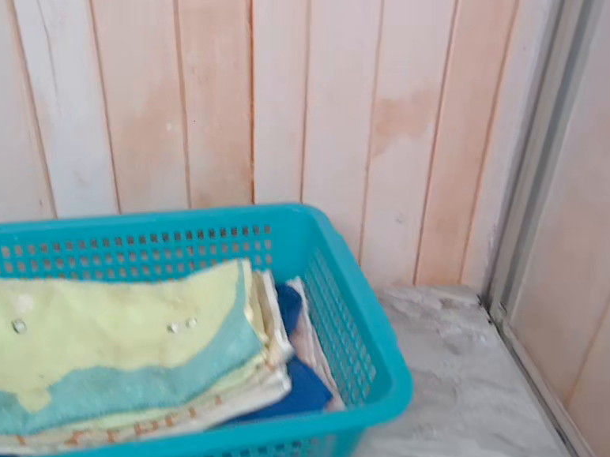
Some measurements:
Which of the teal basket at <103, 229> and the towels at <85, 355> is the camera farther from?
the teal basket

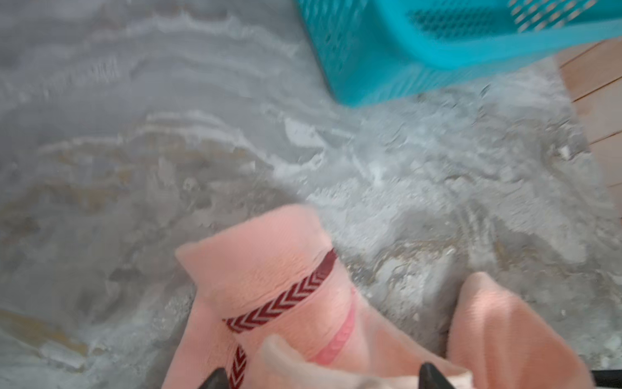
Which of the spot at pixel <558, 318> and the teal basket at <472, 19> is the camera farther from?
the teal basket at <472, 19>

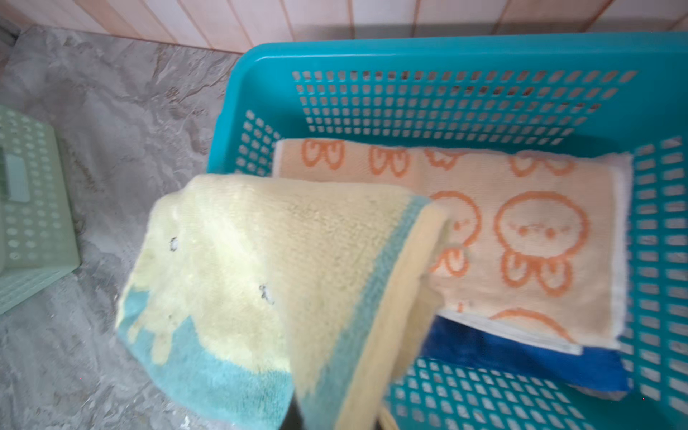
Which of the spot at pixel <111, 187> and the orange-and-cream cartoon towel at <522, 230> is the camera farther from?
the spot at pixel <111, 187>

